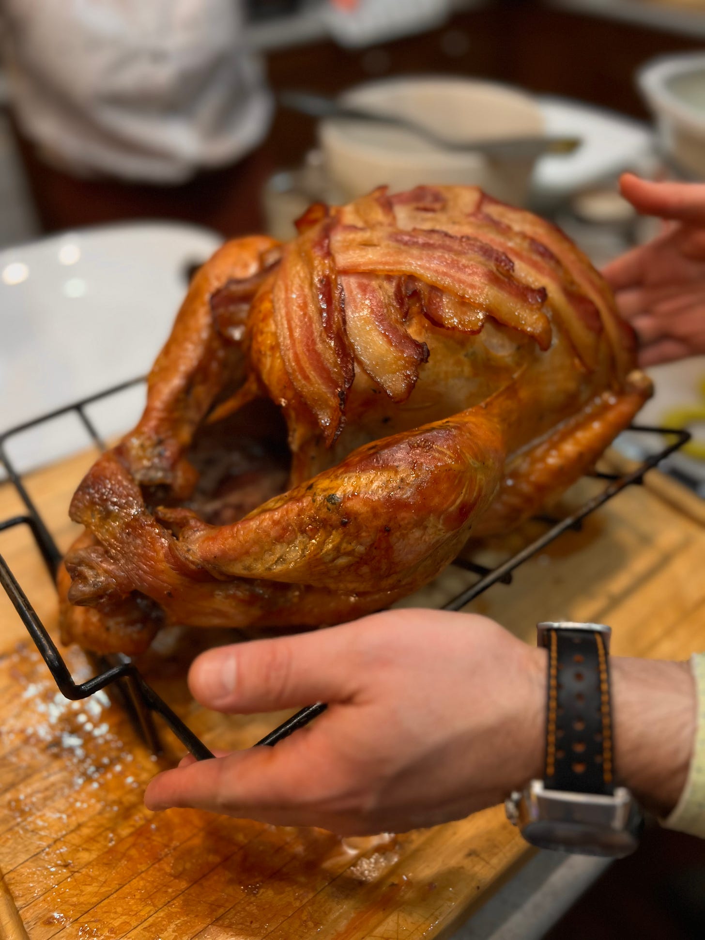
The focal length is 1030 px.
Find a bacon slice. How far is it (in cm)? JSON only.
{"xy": [448, 271], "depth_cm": 59.9}
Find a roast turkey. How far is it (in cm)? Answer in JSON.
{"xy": [351, 416], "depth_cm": 61.3}
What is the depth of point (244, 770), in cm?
49.9
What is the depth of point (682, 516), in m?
0.770
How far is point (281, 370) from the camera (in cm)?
59.7
